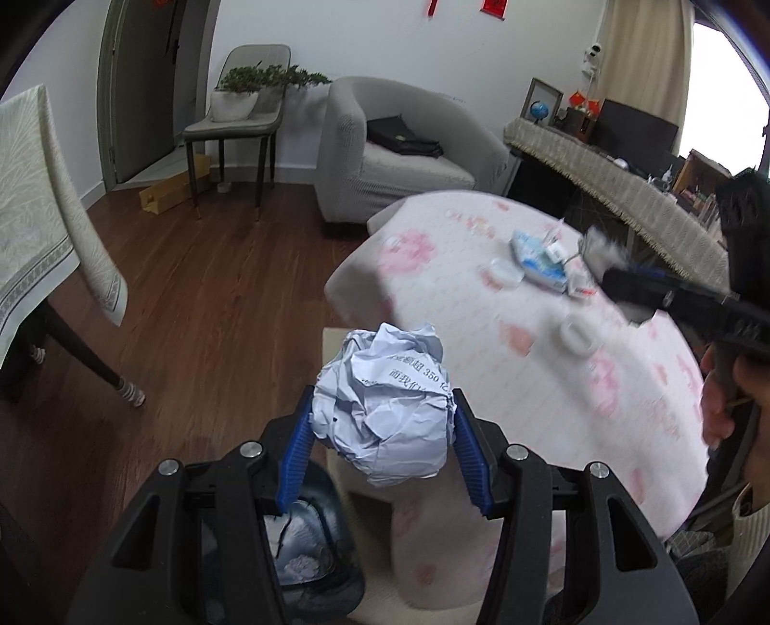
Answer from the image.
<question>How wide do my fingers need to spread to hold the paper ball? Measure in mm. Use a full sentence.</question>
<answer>Width-wise, the paper ball comes in at 50 millimetres.</answer>
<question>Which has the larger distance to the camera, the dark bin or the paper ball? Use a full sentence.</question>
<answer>Given the dark bin and the paper ball, the farther one from the lens is the dark bin.</answer>
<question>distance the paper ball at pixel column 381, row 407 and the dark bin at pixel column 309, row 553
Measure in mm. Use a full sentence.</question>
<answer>The distance separating the paper ball and the dark bin is roughly 539 millimetres.</answer>
